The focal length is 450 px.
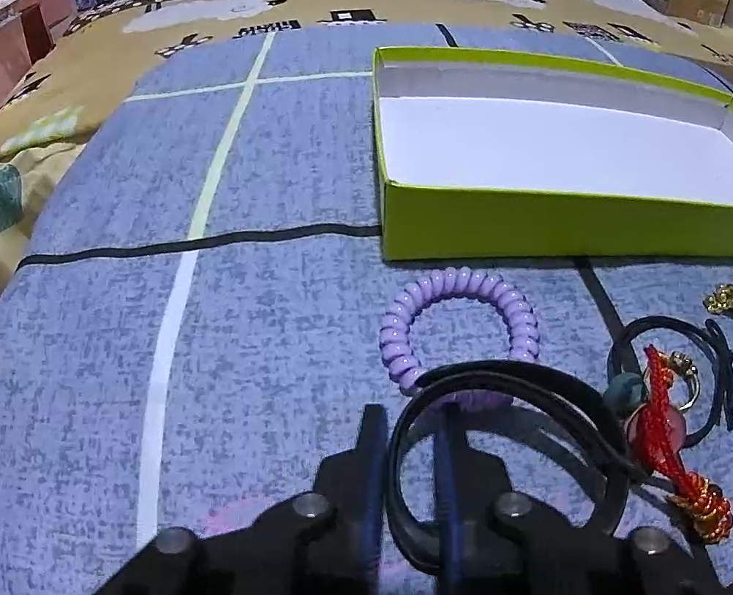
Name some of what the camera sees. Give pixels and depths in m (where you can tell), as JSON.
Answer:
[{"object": "black band", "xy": [511, 384]}, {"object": "lilac coil tie", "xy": [460, 311]}, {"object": "green box", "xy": [606, 237], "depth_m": 0.157}]

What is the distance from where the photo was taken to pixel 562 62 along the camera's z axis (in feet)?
0.79

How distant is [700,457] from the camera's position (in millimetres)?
109

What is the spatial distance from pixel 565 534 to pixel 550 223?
11.5 cm

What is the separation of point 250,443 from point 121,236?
0.398ft

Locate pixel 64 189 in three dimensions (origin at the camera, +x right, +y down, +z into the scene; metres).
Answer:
(-0.177, -0.062, 0.213)

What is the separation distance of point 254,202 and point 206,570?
0.16m

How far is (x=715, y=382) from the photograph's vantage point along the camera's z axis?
12.6 centimetres

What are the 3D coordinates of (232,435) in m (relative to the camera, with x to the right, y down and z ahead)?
(-0.040, 0.040, 0.125)

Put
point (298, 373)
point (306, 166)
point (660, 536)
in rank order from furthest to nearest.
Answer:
point (306, 166) > point (298, 373) > point (660, 536)

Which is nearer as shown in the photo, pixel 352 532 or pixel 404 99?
pixel 352 532

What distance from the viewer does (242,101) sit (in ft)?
0.88

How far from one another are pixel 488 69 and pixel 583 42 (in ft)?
0.68

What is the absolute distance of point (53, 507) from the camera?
0.10 m

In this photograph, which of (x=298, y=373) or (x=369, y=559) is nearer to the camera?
(x=369, y=559)

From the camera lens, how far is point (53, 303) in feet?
0.52

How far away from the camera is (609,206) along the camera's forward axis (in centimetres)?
14.4

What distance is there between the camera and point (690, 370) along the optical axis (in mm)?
125
